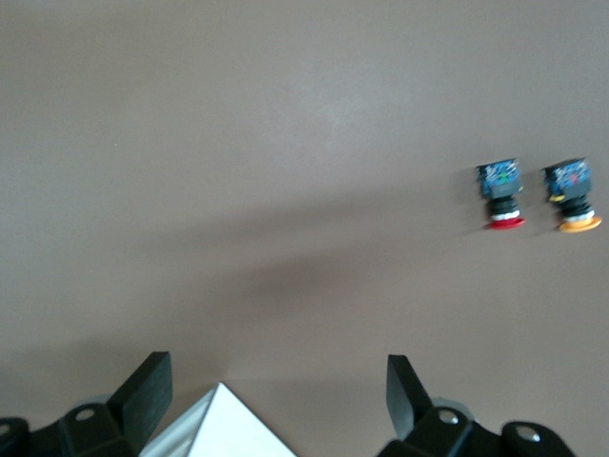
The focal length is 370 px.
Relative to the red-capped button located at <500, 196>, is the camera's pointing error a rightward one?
no
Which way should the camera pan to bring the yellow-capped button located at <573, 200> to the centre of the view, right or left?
right
